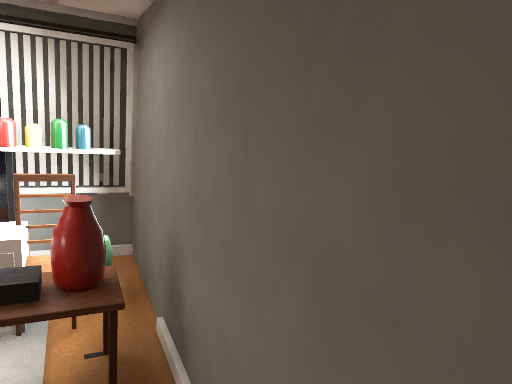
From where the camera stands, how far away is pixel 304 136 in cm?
120.4

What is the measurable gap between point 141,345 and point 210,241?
4.687ft

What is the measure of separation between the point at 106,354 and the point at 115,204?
6.714 feet

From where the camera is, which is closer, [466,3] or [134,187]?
[466,3]

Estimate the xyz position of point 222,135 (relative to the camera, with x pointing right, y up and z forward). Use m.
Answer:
(-0.165, 0.278, 1.848)

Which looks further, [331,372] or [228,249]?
[228,249]

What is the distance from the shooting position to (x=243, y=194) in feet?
5.358

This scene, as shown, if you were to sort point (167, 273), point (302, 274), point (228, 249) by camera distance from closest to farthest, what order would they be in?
point (302, 274), point (228, 249), point (167, 273)

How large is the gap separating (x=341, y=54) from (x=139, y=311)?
303.9cm

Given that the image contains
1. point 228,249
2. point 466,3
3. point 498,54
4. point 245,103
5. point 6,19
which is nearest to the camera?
point 498,54

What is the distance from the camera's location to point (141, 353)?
2819 mm

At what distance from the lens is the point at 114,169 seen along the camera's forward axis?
4239 millimetres

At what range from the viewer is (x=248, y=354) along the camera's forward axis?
5.279ft

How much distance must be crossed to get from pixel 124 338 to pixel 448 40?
302.3 centimetres

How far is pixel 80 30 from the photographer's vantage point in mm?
3792

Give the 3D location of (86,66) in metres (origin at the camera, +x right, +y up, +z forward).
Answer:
(-1.753, 1.298, 3.888)

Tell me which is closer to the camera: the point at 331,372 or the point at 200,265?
the point at 331,372

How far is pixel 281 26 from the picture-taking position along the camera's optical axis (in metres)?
1.324

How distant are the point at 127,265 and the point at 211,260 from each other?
262.4 cm

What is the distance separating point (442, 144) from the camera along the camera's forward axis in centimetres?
75.9

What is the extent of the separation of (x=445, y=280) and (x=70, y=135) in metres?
4.147

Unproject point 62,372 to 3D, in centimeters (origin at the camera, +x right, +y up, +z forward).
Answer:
(-131.4, -122.6, 255.4)

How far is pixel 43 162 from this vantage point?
391.7cm
